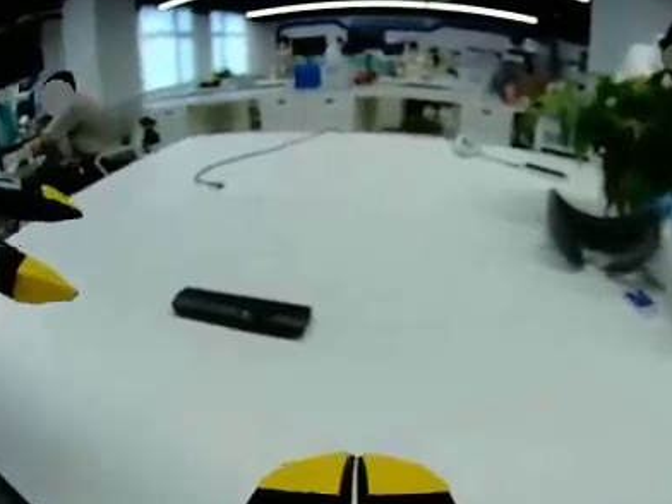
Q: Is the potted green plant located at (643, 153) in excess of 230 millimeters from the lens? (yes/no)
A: Yes.
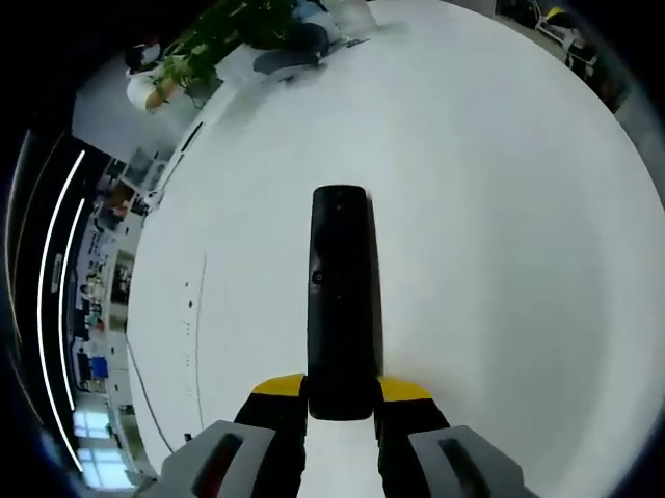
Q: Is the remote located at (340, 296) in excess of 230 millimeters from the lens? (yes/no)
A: No.
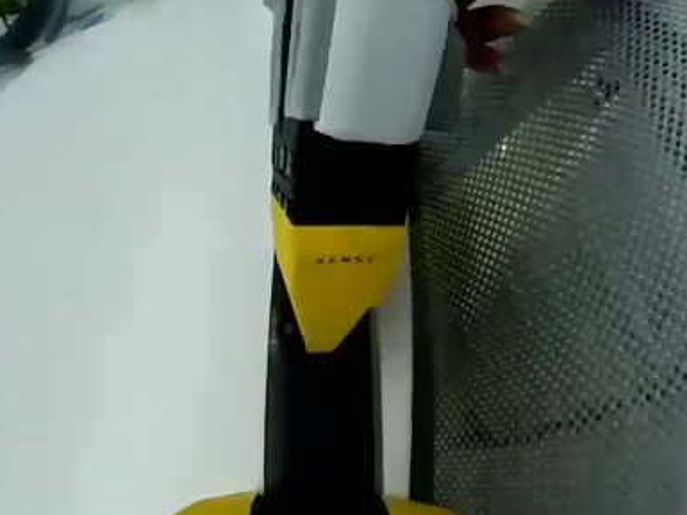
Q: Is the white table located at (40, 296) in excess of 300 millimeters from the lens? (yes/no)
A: No.
